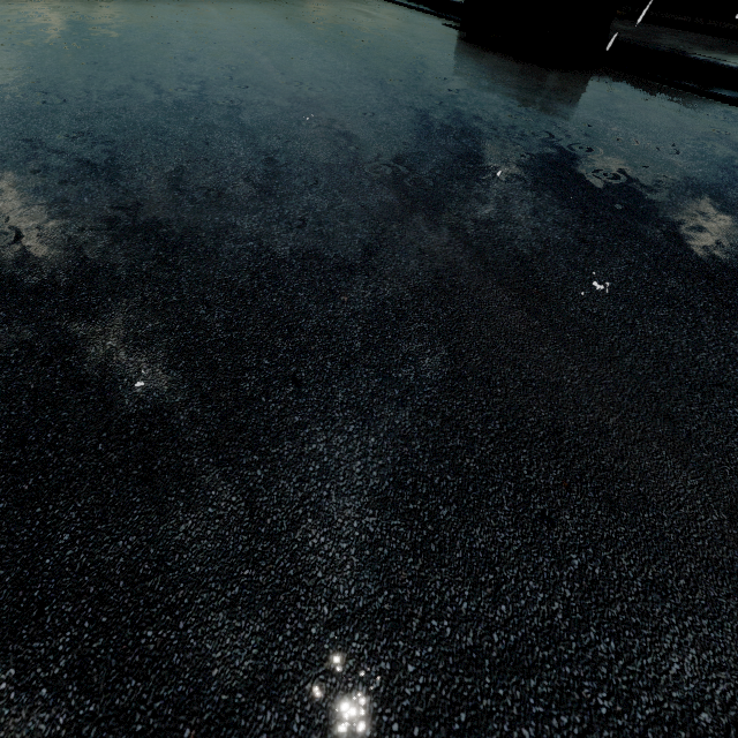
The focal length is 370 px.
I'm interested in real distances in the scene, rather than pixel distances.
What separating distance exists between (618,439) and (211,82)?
5.23m

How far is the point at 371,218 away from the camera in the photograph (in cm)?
230

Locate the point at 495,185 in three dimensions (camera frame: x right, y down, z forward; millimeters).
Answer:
(929, -1353, 2715)

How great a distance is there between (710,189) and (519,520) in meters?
3.35

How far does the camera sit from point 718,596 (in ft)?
3.32

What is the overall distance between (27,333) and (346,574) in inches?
63.3

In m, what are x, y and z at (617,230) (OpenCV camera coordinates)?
(1.59, -0.89, 2.36)

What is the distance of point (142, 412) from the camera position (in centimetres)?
130

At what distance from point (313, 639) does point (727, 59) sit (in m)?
8.59

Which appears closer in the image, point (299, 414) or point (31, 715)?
point (31, 715)

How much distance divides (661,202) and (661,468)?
7.74 ft

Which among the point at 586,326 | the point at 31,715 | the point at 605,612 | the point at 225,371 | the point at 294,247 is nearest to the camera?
the point at 31,715

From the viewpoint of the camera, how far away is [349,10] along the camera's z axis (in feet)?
29.3

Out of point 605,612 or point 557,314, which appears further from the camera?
point 557,314

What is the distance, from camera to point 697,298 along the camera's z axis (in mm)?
1915

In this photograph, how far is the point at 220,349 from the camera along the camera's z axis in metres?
1.52

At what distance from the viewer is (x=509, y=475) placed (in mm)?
1215

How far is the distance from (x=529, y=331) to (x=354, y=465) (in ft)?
3.39

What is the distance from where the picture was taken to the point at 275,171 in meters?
2.68

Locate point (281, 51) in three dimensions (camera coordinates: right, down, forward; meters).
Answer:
(-1.29, -4.70, 5.46)

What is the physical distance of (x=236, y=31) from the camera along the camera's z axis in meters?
6.34

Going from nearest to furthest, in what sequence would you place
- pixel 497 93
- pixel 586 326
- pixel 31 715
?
1. pixel 31 715
2. pixel 586 326
3. pixel 497 93

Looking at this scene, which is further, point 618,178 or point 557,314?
point 618,178
